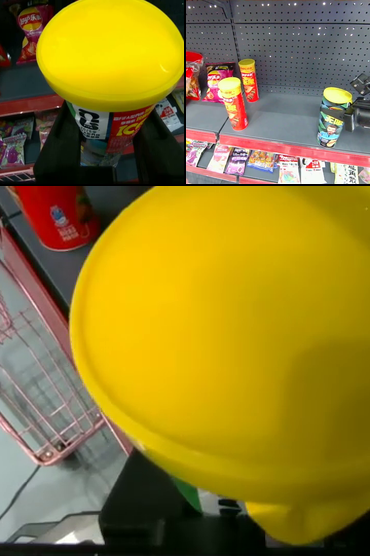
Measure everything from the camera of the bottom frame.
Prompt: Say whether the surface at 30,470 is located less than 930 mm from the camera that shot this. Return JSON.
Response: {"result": false}

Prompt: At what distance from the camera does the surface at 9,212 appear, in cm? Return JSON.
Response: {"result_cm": 43.8}

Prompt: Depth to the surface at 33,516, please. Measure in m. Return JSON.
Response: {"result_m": 1.262}

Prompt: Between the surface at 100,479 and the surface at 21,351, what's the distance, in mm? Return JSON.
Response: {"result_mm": 631}

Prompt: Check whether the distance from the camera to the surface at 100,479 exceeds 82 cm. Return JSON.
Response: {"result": true}

